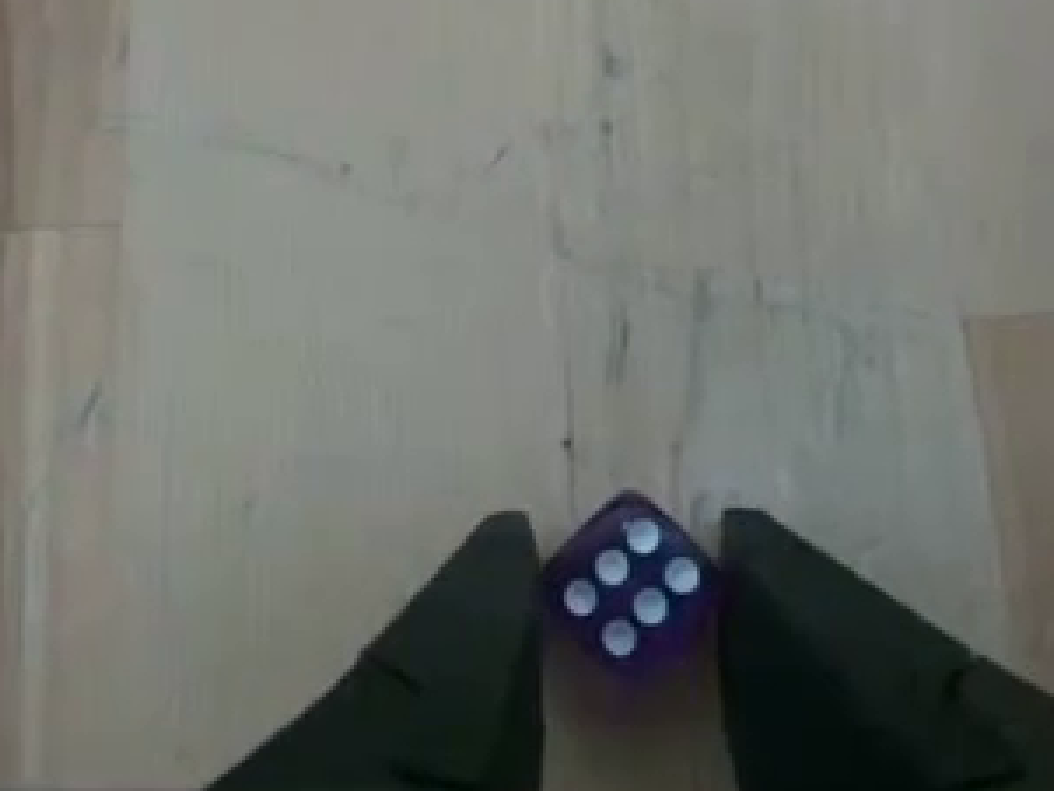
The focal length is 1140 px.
[INFO] the small purple die seen at (625, 589) depth (inches): 4.0
[INFO] the small purple die seen at (625, 589) measured width (inches): 0.6
